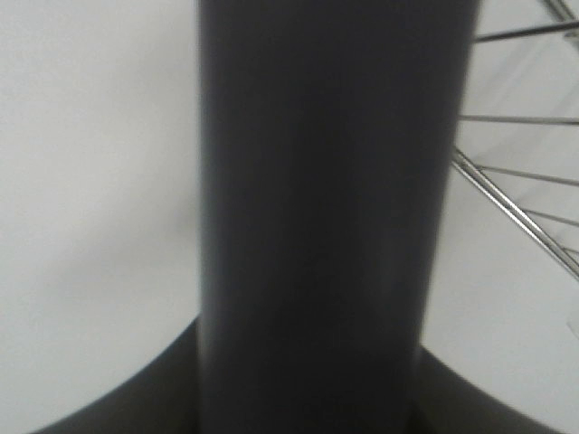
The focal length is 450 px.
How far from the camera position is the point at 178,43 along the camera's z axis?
0.168 metres

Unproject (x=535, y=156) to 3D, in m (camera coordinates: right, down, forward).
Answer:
(0.125, -0.023, 0.233)

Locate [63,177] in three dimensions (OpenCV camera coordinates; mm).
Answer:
(-82, -9, 166)

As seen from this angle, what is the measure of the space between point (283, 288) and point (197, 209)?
4.73 inches

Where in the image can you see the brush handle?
(329, 218)

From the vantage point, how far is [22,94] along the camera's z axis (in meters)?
0.156

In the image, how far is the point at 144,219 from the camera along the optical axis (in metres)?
0.179

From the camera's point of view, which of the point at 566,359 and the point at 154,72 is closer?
the point at 154,72

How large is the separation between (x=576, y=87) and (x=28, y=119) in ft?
0.815

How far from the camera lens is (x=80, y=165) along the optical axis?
167mm

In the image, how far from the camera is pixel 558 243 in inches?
10.01

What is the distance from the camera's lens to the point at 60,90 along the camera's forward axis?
6.28 inches

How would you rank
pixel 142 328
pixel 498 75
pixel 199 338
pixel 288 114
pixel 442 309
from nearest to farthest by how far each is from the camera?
pixel 288 114, pixel 199 338, pixel 142 328, pixel 498 75, pixel 442 309

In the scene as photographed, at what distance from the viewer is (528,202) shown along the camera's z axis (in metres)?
0.240

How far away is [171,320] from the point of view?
193mm

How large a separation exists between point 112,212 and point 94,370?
0.222 ft

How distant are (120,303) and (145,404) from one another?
127 millimetres

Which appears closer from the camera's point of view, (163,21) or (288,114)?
(288,114)
